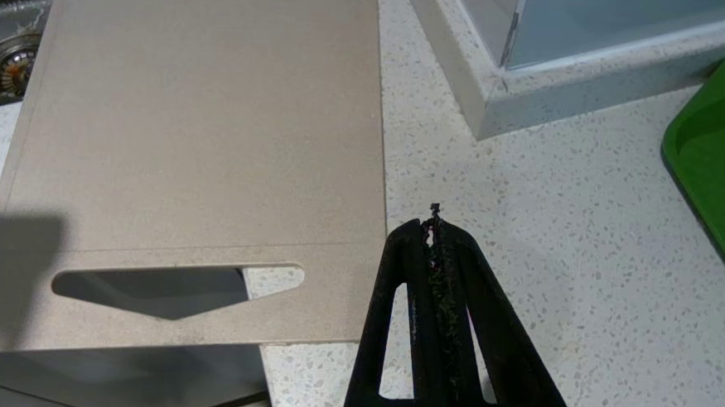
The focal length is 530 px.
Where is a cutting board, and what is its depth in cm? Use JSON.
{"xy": [201, 123], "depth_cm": 36.4}
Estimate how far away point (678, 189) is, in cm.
33.6
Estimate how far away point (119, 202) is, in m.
0.338
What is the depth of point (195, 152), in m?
0.354
